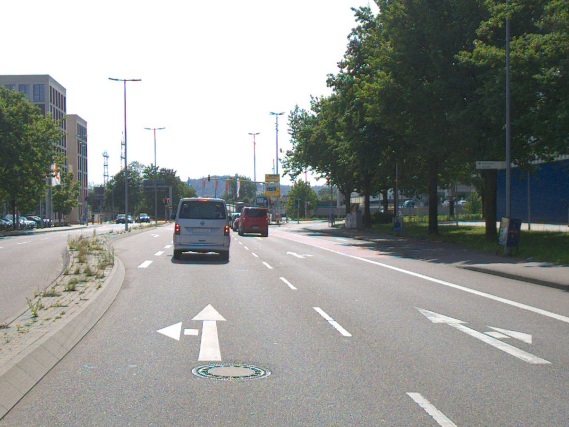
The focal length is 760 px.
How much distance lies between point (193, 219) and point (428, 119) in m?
19.2

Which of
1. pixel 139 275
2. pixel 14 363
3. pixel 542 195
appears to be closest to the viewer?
pixel 14 363

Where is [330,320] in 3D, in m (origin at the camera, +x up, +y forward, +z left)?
(-1.46, 11.05, -0.65)

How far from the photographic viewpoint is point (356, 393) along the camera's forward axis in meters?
6.59

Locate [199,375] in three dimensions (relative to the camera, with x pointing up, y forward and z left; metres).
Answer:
(-1.45, 7.12, 0.80)

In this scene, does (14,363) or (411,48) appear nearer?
(14,363)

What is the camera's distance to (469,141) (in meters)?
34.2

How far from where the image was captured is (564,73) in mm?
26953

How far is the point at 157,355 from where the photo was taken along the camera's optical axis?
8171mm

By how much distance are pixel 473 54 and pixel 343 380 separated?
23.3m

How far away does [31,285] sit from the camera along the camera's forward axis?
15.9 metres

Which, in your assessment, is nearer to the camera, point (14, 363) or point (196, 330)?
point (14, 363)

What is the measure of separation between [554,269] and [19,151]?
41572 millimetres

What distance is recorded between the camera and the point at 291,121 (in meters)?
78.6

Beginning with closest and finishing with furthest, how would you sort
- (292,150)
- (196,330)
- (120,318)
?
(196,330)
(120,318)
(292,150)

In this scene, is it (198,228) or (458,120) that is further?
(458,120)

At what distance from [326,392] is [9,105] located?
54.3 m

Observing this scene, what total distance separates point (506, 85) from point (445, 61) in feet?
27.1

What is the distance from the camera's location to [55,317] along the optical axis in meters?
9.57

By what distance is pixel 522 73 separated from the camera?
2857 cm

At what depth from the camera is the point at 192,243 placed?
2382 cm

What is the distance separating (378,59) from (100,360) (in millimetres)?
33008

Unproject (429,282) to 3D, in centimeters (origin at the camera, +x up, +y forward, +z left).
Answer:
(-149, 1747, -326)
